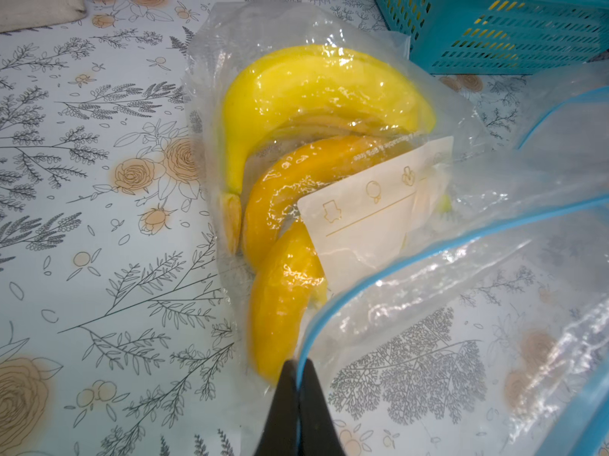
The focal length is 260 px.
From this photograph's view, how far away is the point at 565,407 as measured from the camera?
211mm

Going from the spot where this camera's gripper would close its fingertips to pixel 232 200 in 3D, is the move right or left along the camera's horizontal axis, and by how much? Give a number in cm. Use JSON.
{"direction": "left", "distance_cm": 3.9}

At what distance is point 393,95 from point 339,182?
72mm

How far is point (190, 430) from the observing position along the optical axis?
0.477 ft

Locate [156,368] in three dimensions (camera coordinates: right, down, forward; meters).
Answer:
(-0.089, 0.080, 0.151)

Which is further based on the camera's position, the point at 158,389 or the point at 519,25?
the point at 519,25

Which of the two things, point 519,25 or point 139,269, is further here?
point 519,25

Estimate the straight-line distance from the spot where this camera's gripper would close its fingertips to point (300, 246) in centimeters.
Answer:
5.5

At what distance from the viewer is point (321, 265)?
0.440ft

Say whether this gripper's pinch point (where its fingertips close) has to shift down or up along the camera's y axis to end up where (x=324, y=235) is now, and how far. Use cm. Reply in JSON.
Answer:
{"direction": "up", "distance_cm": 4.6}

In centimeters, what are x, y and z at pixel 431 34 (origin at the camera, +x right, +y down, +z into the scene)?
(13.1, -18.9, 27.1)

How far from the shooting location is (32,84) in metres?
0.19

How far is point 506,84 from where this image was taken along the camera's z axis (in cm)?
35.8

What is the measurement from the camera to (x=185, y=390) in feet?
0.50

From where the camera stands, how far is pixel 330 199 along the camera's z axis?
5.30 inches

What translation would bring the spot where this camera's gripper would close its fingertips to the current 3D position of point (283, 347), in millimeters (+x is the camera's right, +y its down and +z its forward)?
(-7, 6, 33)

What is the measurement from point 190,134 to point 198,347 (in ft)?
0.51

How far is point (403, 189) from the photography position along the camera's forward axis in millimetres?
155

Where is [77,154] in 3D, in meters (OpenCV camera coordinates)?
(-0.169, -0.051, 0.183)

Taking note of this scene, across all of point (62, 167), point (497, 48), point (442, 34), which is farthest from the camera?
point (497, 48)

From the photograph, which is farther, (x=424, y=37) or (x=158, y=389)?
(x=424, y=37)

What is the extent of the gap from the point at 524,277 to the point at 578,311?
0.189ft

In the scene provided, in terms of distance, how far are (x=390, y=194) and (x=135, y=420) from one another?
18.7cm

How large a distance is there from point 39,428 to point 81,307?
0.06 m

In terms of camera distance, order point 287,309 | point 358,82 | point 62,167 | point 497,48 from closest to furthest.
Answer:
point 287,309 → point 358,82 → point 62,167 → point 497,48

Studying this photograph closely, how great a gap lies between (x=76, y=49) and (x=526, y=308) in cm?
44.7

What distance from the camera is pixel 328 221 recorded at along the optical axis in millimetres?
134
